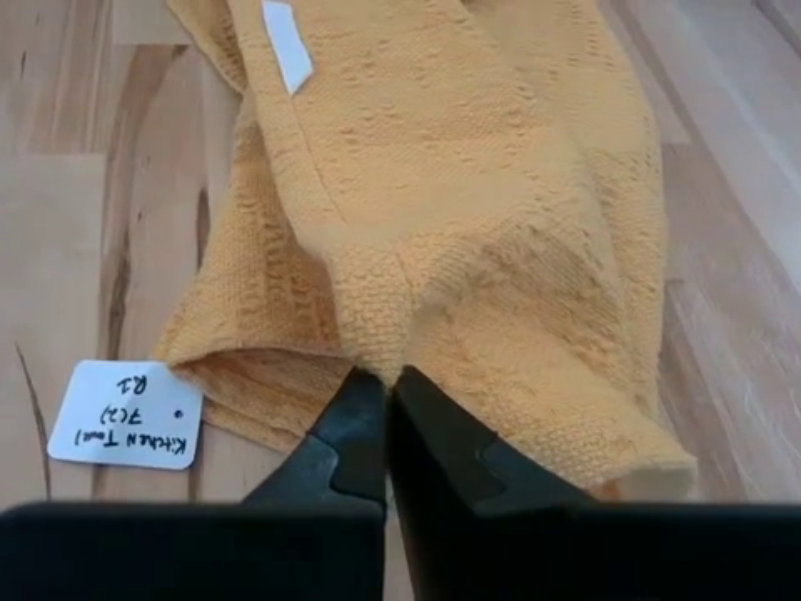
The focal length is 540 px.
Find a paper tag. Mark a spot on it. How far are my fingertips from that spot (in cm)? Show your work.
Where the fingertips would meet: pixel (389, 393), depth ~ 10.9 cm
Paper tag: pixel (124, 436), depth ~ 19.0 cm
Forward = object depth - fingertip depth = 19.0 - 10.9 = 8.1 cm
Right of the fingertips ~ -8.5 cm
Down from the fingertips ~ 2.9 cm
Straight-line distance = sqrt(forward**2 + right**2 + down**2) = sqrt(8.1**2 + (-8.5)**2 + 2.9**2) = 12.1 cm
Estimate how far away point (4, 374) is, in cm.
19.6
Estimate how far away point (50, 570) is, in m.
0.035
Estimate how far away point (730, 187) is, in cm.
29.0
